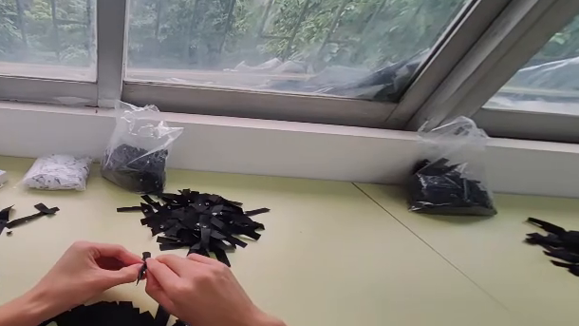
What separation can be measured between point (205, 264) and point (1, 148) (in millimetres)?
651

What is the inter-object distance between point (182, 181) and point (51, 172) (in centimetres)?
30.6

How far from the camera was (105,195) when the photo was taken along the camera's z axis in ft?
1.548

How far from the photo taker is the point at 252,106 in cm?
81.2

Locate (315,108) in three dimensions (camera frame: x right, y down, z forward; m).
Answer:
(0.050, -0.170, 0.853)

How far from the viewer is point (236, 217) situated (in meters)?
0.519

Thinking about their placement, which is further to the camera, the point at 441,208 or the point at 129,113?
the point at 441,208

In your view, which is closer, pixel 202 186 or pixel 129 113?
pixel 129 113

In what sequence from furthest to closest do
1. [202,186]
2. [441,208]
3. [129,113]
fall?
[441,208]
[202,186]
[129,113]

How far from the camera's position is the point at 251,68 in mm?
964

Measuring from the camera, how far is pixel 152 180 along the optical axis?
512 mm

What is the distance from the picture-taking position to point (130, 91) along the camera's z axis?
63.6cm

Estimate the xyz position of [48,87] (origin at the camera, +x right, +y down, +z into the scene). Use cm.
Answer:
(-47.0, -22.7, 51.4)

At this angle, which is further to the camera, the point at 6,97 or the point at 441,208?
the point at 441,208

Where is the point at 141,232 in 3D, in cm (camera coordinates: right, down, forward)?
(-20.7, 13.9, 41.0)

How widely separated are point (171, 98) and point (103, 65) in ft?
0.665

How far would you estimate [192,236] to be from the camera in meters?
0.435

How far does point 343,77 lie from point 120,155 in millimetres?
544

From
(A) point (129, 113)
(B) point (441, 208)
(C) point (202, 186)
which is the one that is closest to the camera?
(A) point (129, 113)

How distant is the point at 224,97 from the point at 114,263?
614 millimetres

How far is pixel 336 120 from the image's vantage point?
90.7 centimetres

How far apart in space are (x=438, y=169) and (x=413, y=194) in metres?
0.078

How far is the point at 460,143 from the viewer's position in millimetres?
796
